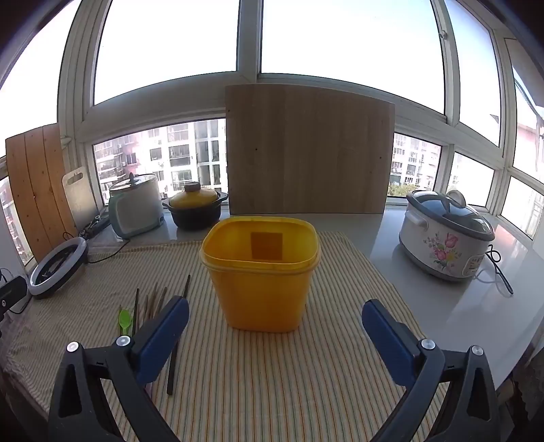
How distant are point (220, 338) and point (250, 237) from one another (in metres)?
0.160

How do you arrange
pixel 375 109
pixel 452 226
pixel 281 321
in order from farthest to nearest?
pixel 375 109 > pixel 452 226 > pixel 281 321

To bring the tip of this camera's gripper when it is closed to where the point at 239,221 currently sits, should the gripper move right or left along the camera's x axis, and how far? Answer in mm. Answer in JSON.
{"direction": "left", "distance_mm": 52}

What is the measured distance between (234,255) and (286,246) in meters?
0.080

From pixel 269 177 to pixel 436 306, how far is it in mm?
550

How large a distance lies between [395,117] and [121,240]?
0.984 metres

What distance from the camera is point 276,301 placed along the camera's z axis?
242 millimetres

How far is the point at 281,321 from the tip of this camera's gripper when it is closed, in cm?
16.0

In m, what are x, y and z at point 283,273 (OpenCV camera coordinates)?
(0.010, 0.039, 0.209)

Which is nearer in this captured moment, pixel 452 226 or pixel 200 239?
pixel 452 226

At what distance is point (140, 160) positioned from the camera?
2.061 feet

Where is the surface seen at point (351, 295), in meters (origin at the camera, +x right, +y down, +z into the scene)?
(0.141, 0.109, 0.349)

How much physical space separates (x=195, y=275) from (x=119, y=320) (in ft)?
0.592

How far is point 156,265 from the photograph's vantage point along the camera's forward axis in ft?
1.348

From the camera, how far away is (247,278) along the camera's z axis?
0.222 m

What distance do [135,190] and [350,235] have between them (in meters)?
0.606

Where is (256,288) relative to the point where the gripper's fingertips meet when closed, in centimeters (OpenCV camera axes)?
(-2.0, 2.4, 10.0)

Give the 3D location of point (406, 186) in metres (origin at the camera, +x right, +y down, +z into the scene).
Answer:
(0.575, -0.208, 0.753)

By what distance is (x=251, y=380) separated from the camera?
0.715 feet

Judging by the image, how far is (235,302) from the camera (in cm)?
24.9

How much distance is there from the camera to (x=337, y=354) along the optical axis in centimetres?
24.8

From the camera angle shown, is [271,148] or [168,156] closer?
[271,148]

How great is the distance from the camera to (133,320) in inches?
10.86

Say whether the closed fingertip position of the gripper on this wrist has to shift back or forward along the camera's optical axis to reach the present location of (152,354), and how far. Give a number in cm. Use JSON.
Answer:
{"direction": "back", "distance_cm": 6.7}

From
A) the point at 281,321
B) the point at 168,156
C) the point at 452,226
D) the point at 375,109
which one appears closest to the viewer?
the point at 281,321

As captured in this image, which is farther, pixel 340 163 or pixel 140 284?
pixel 340 163

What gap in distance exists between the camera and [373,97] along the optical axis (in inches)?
19.29
